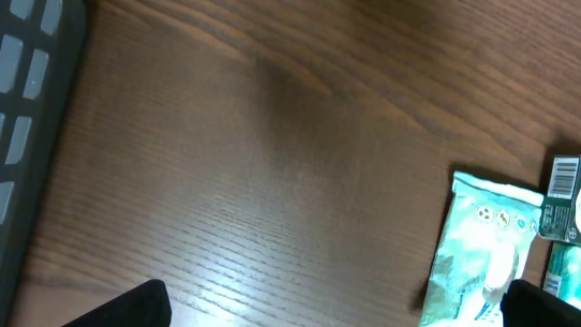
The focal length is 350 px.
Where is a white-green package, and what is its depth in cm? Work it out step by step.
Location: (491, 224)
Endpoints: (436, 254), (522, 275)
Apparent span = √((522 - 436)² + (275 - 254)²) = 89 px
Physical span ≈ 6.2 cm
Distance from the camera = focal length × physical span / apparent span = 350 × 6.2 / 89 = 24.4 cm
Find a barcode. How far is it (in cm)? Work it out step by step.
Location: (564, 169)
Endpoints: (559, 197), (567, 157)
Apparent span = √((567 - 559)² + (197 - 157)²) = 41 px
Physical span ≈ 3.1 cm
Distance from the camera = focal length × physical span / apparent span = 350 × 3.1 / 41 = 26.5 cm
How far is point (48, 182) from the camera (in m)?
0.232
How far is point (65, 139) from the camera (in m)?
0.232
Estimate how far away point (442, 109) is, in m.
0.264
